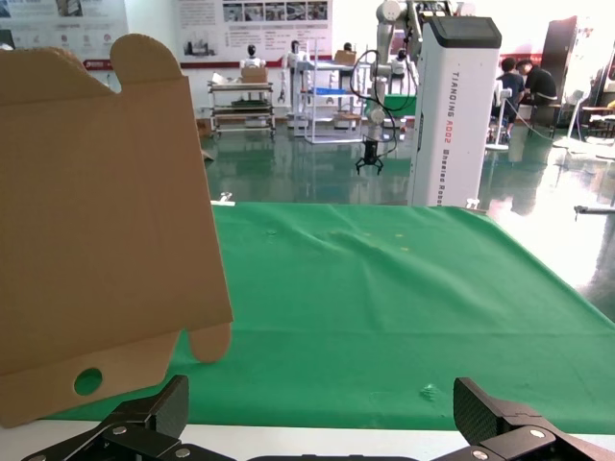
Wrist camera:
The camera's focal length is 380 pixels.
Is distance camera to the spot at pixel (483,110) smaller than 3000 millimetres?
Answer:
Yes
How far away does the spot at pixel (475,365) sit from the point where this was shot? Answer in mm.
Answer:
Approximately 364 millimetres
Now find how far the spot at pixel (446,253) is from the spot at pixel (475,365). Answer in mm.
Answer:
Approximately 248 millimetres
What's the depth to the spot at pixel (307,101)? Answer in mm.
Answer:
Approximately 3726 millimetres
